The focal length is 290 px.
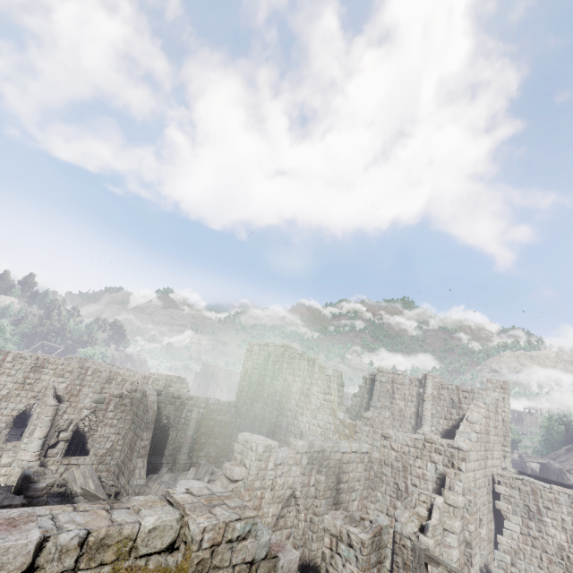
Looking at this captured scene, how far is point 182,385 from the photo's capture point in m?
28.1

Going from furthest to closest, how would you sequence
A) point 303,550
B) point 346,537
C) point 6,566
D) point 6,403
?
point 6,403 → point 303,550 → point 346,537 → point 6,566

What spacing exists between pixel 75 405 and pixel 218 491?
2268cm

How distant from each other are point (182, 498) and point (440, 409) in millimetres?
25464

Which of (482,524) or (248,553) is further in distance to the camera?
(482,524)

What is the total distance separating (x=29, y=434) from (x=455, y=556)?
23.3 m

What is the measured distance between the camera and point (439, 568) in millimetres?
7305

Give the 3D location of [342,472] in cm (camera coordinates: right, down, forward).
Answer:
(302, 1004, 1548)

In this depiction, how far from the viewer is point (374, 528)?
7.99m

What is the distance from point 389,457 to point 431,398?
10097mm

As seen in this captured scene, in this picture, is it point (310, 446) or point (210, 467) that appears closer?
point (310, 446)

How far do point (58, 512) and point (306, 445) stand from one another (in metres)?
11.5

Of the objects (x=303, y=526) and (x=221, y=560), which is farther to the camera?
(x=303, y=526)

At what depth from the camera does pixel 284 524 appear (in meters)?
12.7

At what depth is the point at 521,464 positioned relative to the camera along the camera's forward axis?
152 ft

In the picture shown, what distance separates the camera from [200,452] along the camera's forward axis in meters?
24.7

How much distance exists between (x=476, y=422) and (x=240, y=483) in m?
14.4

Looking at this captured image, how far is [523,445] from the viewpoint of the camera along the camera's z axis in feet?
158

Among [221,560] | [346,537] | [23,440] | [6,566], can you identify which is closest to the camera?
[6,566]

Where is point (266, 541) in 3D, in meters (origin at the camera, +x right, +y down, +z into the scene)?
(-0.40, 5.00, 5.62)

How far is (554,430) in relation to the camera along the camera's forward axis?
48688 millimetres

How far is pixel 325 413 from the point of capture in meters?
21.4

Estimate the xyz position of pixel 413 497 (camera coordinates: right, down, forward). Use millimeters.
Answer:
(5189, 8636, 11734)
